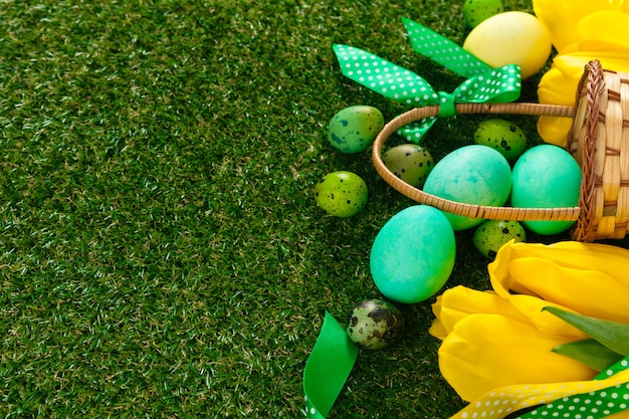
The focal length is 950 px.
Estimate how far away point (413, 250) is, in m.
0.512
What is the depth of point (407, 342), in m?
0.537
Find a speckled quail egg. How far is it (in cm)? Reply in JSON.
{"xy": [375, 324], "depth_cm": 51.9}
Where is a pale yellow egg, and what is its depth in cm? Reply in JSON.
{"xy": [510, 41], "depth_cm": 58.8}
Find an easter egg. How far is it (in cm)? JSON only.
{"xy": [413, 254], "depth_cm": 51.2}
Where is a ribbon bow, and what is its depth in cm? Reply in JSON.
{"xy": [419, 87], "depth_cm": 58.2}
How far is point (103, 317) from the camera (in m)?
0.546
